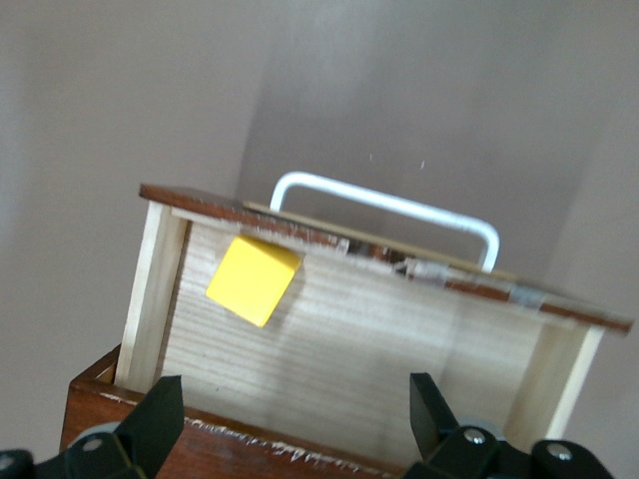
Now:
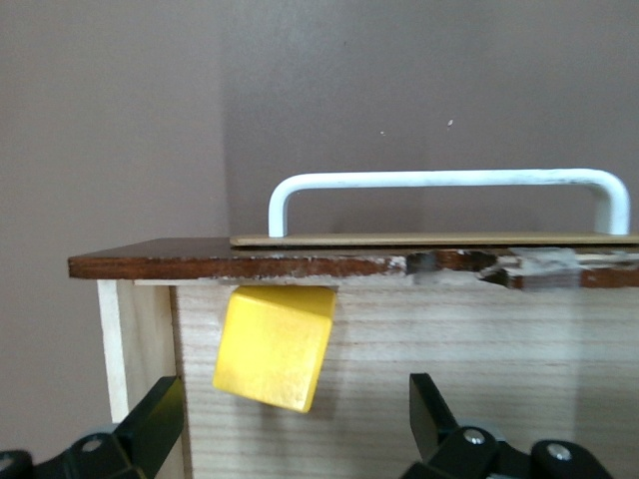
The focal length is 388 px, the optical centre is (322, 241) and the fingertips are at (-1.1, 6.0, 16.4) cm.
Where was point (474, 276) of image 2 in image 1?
[390, 268]
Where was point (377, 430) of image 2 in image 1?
[303, 363]
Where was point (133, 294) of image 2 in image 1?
[167, 220]
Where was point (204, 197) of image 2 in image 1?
[223, 165]
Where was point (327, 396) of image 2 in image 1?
[275, 330]
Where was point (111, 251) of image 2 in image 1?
[166, 187]
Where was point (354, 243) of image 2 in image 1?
[323, 228]
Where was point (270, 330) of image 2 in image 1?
[252, 271]
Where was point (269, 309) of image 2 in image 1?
[256, 255]
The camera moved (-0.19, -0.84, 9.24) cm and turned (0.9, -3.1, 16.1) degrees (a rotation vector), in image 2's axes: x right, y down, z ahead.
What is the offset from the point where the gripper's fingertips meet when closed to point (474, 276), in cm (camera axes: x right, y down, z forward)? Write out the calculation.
In image 1: (390, 268)
Lens distortion: small
Corrected for the turn = (390, 268) rotated by (-0.9, 3.1, -16.1) degrees = (417, 251)
Shift in x = 417 - 474 = -57 px
Pixels from centre = 417 - 322 = 95 px
Depth = (focal length · move right - pixels from centre · move ahead) / shift = (388 · (-0.19) - 95 · 9.24) / (-57) = (-73.72 - 877.8) / (-57) = -951.52 / (-57) = 16.7 cm
Right of the camera = (x - centre x) · depth / focal length = (474 - 322) · 16.7 / 388 = 6.5 cm
Down from the camera = (y - centre y) · depth / focal length = (276 - 241) · 16.7 / 388 = 1.5 cm
From the fingertips = (right, down, depth) - fingertips = (6.5, 1.5, 16.7) - (-1.1, 6.0, 16.4) = (7.6, -4.5, 0.3) cm
Between the fingers? no
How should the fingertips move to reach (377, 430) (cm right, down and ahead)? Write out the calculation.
In image 1: (303, 363)
Lens distortion: small
Corrected for the turn = (303, 363) rotated by (-0.9, 3.1, -16.1) degrees = (359, 367)
Shift in y = 367 - 430 = -63 px
Pixels from centre = 367 - 241 = 126 px
Depth = (focal length · move down - pixels from centre · move ahead) / shift = (388 · (-0.84) - 126 · 9.24) / (-63) = (-325.92 - 1164.24) / (-63) = -1490.16 / (-63) = 23.7 cm
Right of the camera ≈ 3.4 cm
Down from the camera ≈ 11.7 cm
From the fingertips = (right, down, depth) - fingertips = (3.4, 11.7, 23.7) - (-1.1, 6.0, 16.4) = (4.5, 5.7, 7.3) cm
Between the fingers? no
